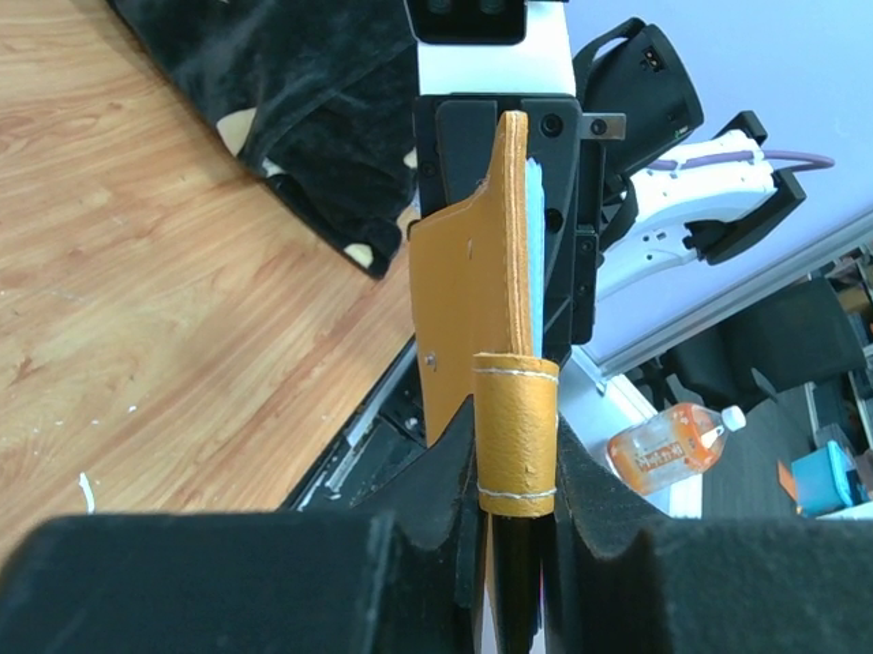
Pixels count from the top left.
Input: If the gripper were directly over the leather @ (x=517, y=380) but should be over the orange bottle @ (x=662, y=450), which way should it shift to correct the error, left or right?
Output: right
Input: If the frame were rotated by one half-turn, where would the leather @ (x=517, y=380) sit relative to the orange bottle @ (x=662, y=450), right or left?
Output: right
